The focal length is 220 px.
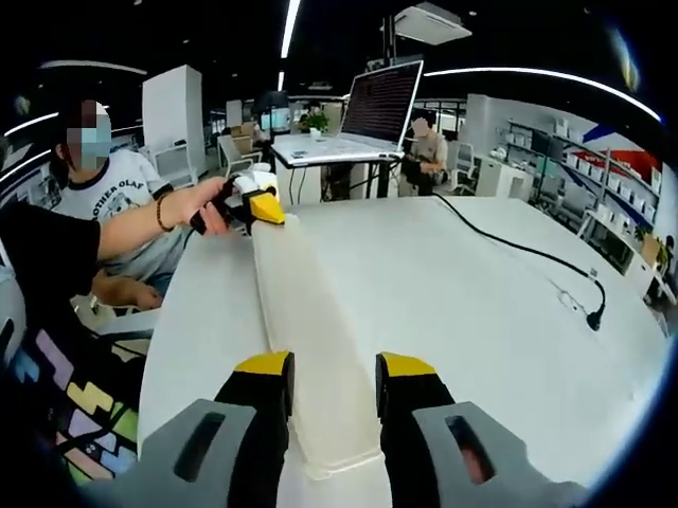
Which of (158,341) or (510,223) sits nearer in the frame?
(158,341)

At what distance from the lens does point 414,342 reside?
0.193m

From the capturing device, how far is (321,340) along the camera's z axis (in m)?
0.134

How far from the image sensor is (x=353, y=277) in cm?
27.6

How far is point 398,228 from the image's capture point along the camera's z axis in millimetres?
399

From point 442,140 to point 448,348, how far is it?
90.32 inches

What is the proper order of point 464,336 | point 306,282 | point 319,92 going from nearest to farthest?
1. point 306,282
2. point 464,336
3. point 319,92

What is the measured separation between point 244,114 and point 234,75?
4.060 feet

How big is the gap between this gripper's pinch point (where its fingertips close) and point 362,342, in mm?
74

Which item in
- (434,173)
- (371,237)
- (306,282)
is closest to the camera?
(306,282)

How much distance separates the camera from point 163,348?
162mm

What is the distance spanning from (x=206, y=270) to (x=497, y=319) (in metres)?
0.387

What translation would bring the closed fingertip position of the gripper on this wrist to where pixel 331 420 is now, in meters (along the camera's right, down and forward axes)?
(-0.014, 0.030, -0.037)

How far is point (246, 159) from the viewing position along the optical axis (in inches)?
85.11

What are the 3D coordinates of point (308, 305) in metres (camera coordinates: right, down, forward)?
(-0.019, 0.036, 0.150)

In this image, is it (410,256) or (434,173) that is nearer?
(410,256)

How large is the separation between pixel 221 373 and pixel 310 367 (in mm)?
101

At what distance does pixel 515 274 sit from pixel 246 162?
2.448 metres

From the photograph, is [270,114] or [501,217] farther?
[270,114]

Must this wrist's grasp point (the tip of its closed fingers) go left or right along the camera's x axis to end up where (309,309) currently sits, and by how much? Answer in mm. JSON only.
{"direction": "left", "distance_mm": 29}

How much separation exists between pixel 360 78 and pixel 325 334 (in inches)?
29.55

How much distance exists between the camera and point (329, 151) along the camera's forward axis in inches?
17.36

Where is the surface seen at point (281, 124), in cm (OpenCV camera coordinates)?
(-93.7, -220.3, 327.1)

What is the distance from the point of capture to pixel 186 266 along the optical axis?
281 mm

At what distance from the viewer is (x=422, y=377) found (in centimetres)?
7.9

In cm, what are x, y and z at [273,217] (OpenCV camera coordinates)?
(-6.3, -3.6, 21.6)

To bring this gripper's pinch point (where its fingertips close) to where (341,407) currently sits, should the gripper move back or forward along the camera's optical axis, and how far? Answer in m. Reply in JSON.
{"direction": "back", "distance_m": 0.030}
